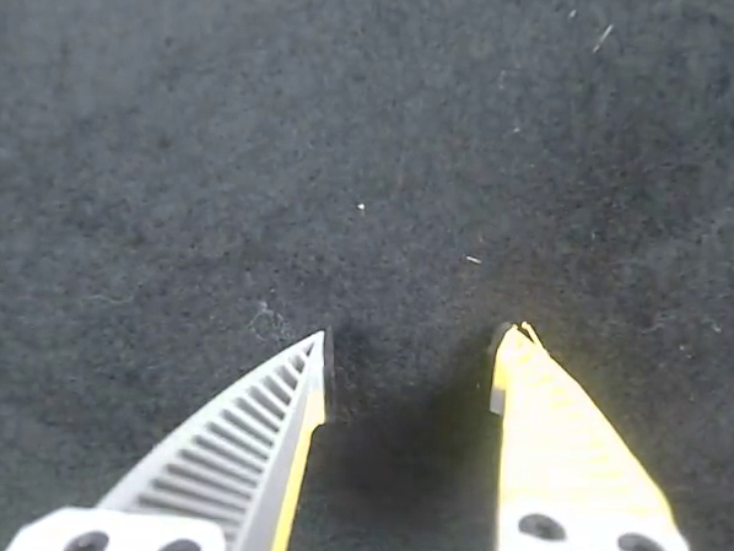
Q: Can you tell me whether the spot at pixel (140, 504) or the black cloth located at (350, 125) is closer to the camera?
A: The spot at pixel (140, 504) is closer.
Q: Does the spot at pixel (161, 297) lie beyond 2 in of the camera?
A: Yes
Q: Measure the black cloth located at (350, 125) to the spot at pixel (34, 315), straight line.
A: Around 7.9 cm, point to point.
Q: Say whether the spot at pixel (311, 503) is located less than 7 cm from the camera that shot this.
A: No
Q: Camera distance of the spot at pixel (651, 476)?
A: 14.3 cm.
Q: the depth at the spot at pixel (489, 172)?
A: 11.6 cm, roughly.
